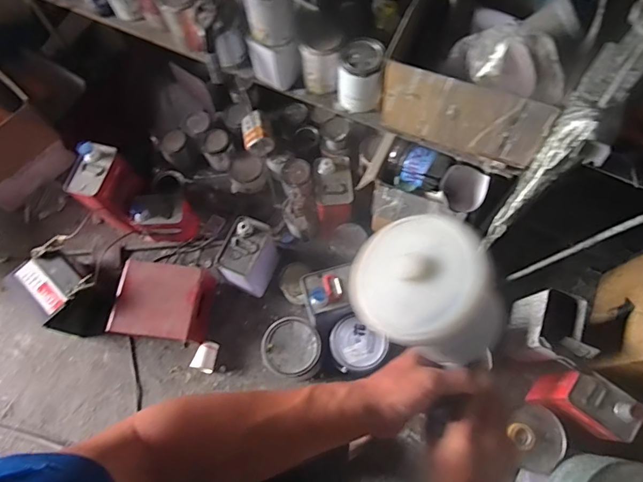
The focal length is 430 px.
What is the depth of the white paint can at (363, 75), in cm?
103.6
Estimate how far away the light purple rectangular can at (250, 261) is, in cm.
135.8
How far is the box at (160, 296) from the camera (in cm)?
137.9
